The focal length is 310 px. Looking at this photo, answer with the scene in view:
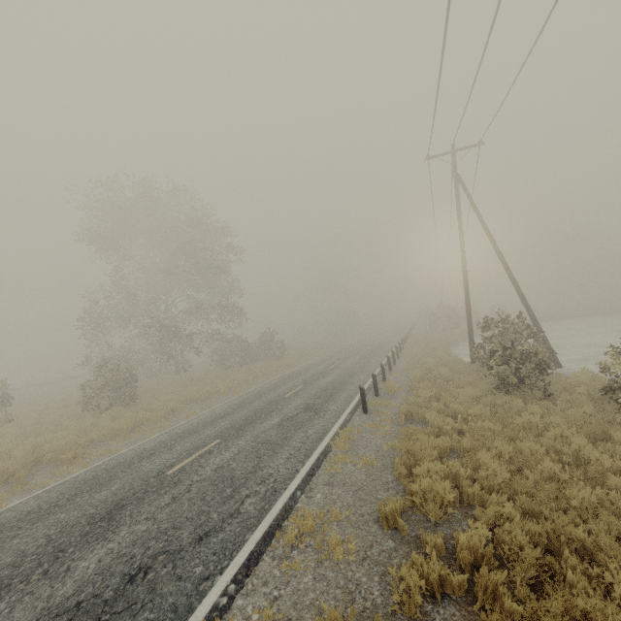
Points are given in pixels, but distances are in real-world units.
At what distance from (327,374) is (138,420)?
1065 cm

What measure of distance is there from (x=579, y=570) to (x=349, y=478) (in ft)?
13.7

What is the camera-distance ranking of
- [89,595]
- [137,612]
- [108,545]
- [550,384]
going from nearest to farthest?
[137,612]
[89,595]
[108,545]
[550,384]

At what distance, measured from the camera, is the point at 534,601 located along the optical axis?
3752mm

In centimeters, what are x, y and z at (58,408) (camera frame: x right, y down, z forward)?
(-1728, 669, 2131)

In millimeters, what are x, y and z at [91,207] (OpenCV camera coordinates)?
(-18751, -8856, 26609)

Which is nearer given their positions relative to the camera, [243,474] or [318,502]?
[318,502]

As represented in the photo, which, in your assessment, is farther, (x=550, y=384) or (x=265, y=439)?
(x=550, y=384)

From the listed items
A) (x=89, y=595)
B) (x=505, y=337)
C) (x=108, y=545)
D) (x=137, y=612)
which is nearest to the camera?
(x=137, y=612)

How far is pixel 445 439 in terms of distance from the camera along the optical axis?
25.1ft

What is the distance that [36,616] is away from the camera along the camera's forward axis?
168 inches

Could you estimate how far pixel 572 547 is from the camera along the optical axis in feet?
14.9

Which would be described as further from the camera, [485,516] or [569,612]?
[485,516]

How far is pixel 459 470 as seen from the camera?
643cm

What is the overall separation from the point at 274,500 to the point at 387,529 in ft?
7.81

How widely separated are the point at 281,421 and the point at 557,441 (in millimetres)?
8026

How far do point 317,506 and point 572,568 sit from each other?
405 centimetres

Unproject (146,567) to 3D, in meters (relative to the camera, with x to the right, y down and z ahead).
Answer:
(-2.63, 4.10, 4.96)

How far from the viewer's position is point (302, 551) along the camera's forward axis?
202 inches

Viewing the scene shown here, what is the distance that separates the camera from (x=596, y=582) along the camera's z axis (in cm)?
405

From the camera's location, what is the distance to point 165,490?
7332 millimetres
